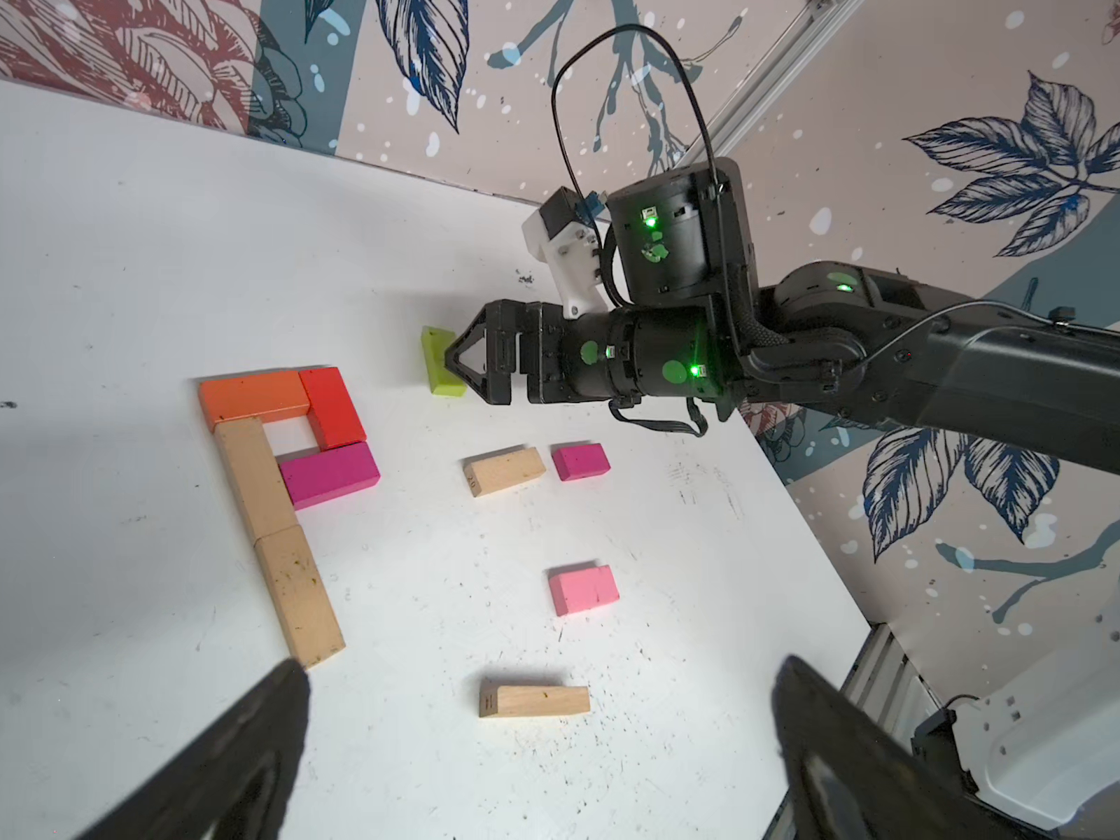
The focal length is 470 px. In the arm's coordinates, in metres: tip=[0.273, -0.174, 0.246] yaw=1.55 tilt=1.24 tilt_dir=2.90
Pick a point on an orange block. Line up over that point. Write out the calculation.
Orange block: at (263, 395)
Where the gripper would land: (290, 778)
Offset right in the image ~ -0.083 m
Offset up in the image ~ 0.192 m
Image right, in the arm's axes = (cos(yaw), sin(yaw)) = (cos(1.55), sin(1.55)) = (0.021, 1.000)
Image up, in the arm's axes = (-sin(yaw), cos(yaw)) = (-1.000, 0.021)
Move = offset right * image right + offset up * image up = -0.083 * (0.021, 1.000) + 0.192 * (-1.000, 0.021) = (-0.194, -0.079) m
Target = tip + move = (0.273, -0.174) + (-0.194, -0.079) = (0.079, -0.253) m
Length of the move = sqrt((-0.194)**2 + (-0.079)**2) = 0.209 m
Already lined up (within 0.02 m)? 0.209 >= 0.02, so no
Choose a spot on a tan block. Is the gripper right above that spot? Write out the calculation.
Tan block: at (296, 587)
Where the gripper would land: (290, 778)
Offset right in the image ~ -0.026 m
Offset up in the image ~ 0.082 m
Image right, in the arm's axes = (cos(yaw), sin(yaw)) = (cos(1.55), sin(1.55)) = (0.021, 1.000)
Image up, in the arm's axes = (-sin(yaw), cos(yaw)) = (-1.000, 0.021)
Move = offset right * image right + offset up * image up = -0.026 * (0.021, 1.000) + 0.082 * (-1.000, 0.021) = (-0.083, -0.024) m
Target = tip + move = (0.273, -0.174) + (-0.083, -0.024) = (0.190, -0.198) m
Length of the move = sqrt((-0.083)**2 + (-0.024)**2) = 0.086 m
Lined up (within 0.02 m)? 0.086 >= 0.02, so no
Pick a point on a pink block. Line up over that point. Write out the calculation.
Pink block: at (338, 470)
Where the gripper would land: (290, 778)
Offset right in the image ~ -0.023 m (measured parallel to the ground, though from here the point appears right of the landing spot)
Offset up in the image ~ 0.159 m
Image right, in the arm's axes = (cos(yaw), sin(yaw)) = (cos(1.55), sin(1.55)) = (0.021, 1.000)
Image up, in the arm's axes = (-sin(yaw), cos(yaw)) = (-1.000, 0.021)
Move = offset right * image right + offset up * image up = -0.023 * (0.021, 1.000) + 0.159 * (-1.000, 0.021) = (-0.159, -0.020) m
Target = tip + move = (0.273, -0.174) + (-0.159, -0.020) = (0.114, -0.194) m
Length of the move = sqrt((-0.159)**2 + (-0.020)**2) = 0.160 m
Already lined up (within 0.02 m)? 0.160 >= 0.02, so no
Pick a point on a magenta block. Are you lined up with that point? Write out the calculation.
Magenta block: at (580, 462)
Where the gripper would land: (290, 778)
Offset right in the image ~ 0.189 m
Offset up in the image ~ 0.244 m
Image right, in the arm's axes = (cos(yaw), sin(yaw)) = (cos(1.55), sin(1.55)) = (0.021, 1.000)
Image up, in the arm's axes = (-sin(yaw), cos(yaw)) = (-1.000, 0.021)
Move = offset right * image right + offset up * image up = 0.189 * (0.021, 1.000) + 0.244 * (-1.000, 0.021) = (-0.240, 0.194) m
Target = tip + move = (0.273, -0.174) + (-0.240, 0.194) = (0.033, 0.020) m
Length of the move = sqrt((-0.240)**2 + 0.194**2) = 0.309 m
Lined up (within 0.02 m)? 0.309 >= 0.02, so no
